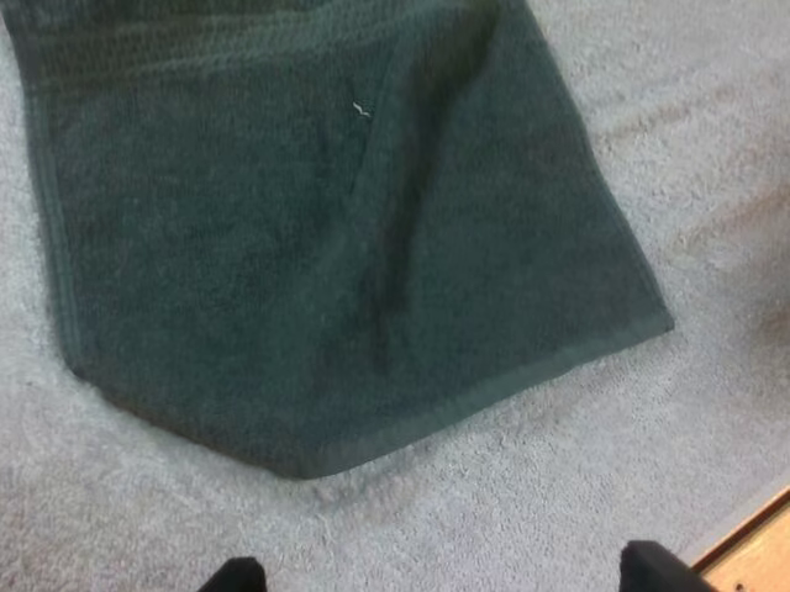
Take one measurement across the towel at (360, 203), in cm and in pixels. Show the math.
Physical size ≈ 24.5 cm
Opposite edges: (47, 258), (596, 163)
Apparent size = √((596 - 47)² + (258 - 163)²) = 557 px
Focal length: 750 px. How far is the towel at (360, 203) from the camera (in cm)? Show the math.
Distance = focal length × physical size / apparent size = 750 × 24.5 / 557 = 33.0 cm
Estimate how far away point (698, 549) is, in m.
0.33
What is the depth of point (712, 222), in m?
0.37
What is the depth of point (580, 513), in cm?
32.3
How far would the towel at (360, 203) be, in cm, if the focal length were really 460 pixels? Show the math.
Distance = focal length × physical size / apparent size = 460 × 24.5 / 557 = 20.2 cm
